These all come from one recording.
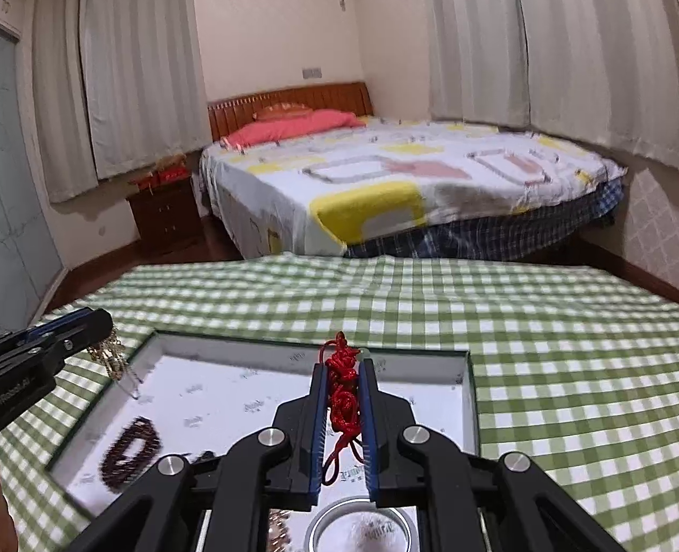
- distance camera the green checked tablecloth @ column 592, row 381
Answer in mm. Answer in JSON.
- {"answer_mm": 220}
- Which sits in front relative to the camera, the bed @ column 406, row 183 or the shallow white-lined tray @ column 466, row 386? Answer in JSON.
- {"answer": "shallow white-lined tray"}
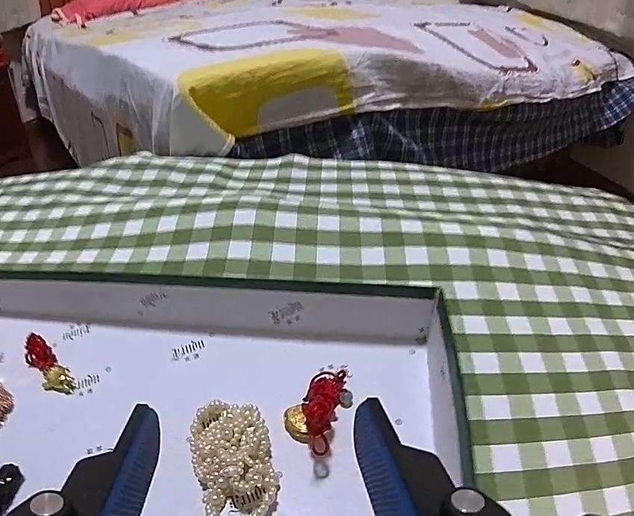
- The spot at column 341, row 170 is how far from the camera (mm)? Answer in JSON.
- {"answer_mm": 440}
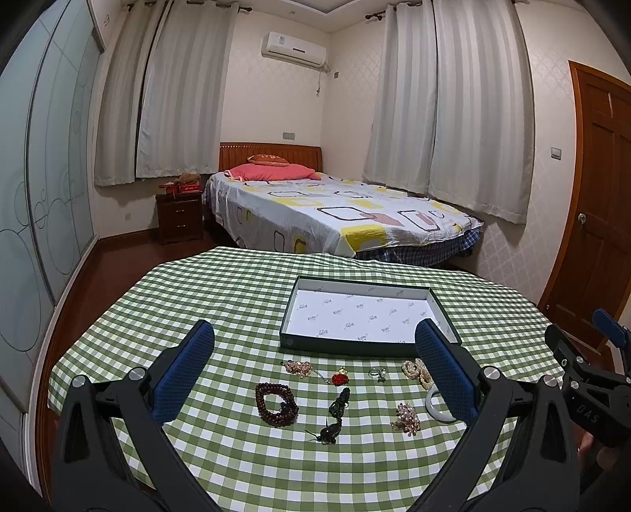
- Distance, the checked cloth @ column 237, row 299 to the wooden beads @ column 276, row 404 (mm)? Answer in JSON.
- {"answer_mm": 272}
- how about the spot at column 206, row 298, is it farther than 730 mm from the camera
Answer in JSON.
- {"answer": false}
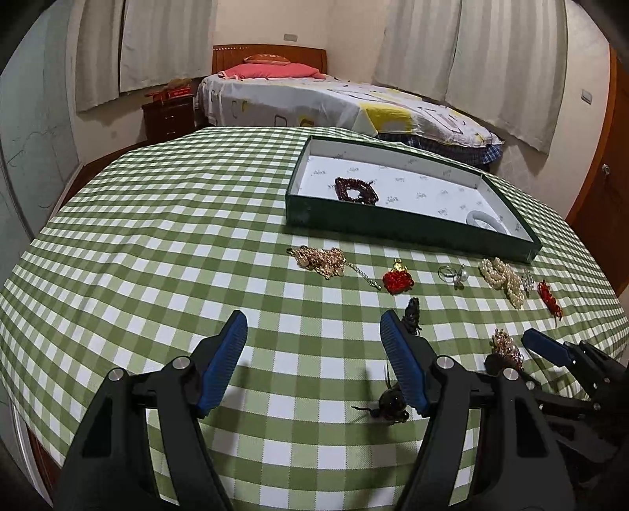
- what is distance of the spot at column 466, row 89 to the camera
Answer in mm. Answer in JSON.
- {"answer_mm": 1183}
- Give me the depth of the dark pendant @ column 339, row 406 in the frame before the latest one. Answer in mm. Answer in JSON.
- {"answer_mm": 279}
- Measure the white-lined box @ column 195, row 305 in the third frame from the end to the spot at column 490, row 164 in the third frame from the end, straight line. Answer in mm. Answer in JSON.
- {"answer_mm": 733}
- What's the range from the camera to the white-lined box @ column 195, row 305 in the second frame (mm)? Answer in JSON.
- {"answer_mm": 230}
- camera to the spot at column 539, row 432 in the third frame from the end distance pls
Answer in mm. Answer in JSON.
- {"answer_mm": 188}
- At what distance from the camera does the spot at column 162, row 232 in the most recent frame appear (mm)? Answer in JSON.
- {"answer_mm": 207}
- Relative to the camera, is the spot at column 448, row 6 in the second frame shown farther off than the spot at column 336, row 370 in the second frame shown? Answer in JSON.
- {"answer": true}
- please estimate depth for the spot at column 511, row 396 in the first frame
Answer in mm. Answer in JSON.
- {"answer_mm": 231}
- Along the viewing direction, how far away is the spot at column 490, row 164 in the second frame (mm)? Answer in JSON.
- {"answer_mm": 814}
